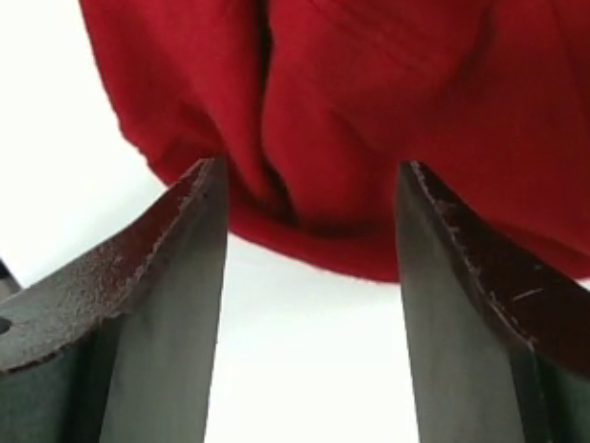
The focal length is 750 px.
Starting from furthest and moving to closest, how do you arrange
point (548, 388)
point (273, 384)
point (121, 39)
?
point (273, 384) > point (121, 39) > point (548, 388)

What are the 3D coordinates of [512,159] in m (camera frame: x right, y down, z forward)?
(0.043, -0.012, 0.146)

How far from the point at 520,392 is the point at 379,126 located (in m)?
0.10

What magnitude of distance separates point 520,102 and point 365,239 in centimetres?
5.0

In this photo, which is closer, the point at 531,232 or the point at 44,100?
the point at 531,232

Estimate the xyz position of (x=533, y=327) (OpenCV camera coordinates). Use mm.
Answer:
(23, 10, 73)

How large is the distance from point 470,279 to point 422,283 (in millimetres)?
26

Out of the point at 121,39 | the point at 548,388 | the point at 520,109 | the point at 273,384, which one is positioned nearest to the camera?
the point at 548,388

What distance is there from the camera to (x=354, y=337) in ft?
0.70

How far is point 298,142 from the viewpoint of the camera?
16.9 centimetres

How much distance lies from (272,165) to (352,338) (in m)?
0.06

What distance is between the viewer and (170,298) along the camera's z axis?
97 millimetres

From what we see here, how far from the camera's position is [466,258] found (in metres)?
0.09

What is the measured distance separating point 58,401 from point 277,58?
10.9 cm

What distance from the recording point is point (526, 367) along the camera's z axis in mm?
66

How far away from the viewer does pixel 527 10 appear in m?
0.13

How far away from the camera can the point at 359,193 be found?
6.68 inches

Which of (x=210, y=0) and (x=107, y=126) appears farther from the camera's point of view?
(x=107, y=126)

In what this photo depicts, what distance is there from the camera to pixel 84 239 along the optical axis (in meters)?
0.28

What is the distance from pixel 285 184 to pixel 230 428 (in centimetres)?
13.0

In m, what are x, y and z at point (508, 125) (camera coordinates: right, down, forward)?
(0.042, -0.019, 0.144)

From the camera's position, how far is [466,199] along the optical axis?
156 mm

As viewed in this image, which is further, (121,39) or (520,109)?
(121,39)
